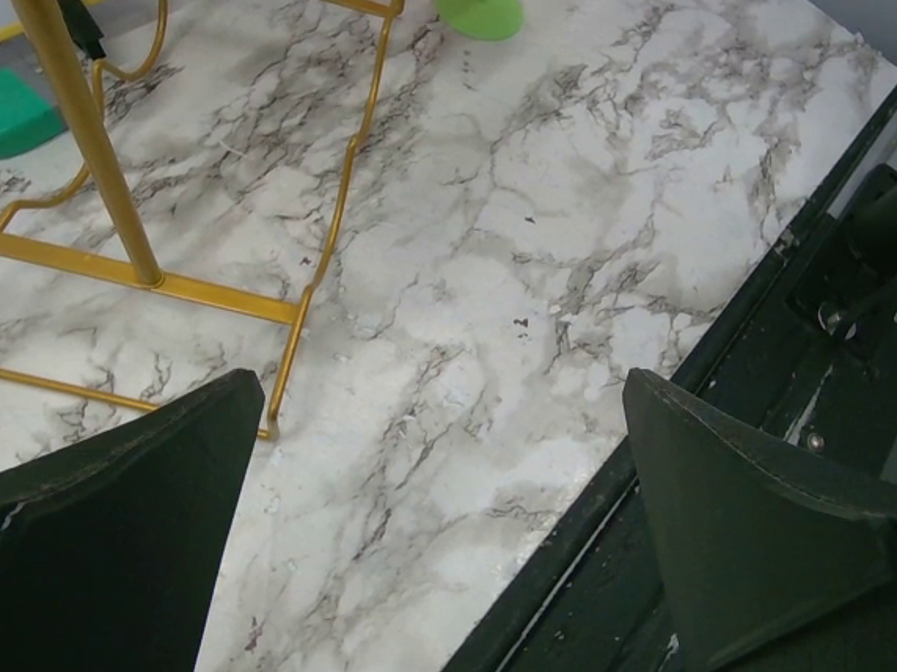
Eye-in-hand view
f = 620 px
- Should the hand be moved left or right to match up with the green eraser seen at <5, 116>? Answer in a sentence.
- From the hand's current position, the green eraser seen at <5, 116> is to the left.
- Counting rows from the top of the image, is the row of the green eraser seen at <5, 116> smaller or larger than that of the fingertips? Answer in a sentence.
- The row number is smaller for the green eraser seen at <5, 116>.
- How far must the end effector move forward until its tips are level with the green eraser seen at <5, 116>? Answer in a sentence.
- Only counting the approach direction, the green eraser seen at <5, 116> is forward of the fingertip plane by 0.224 m.
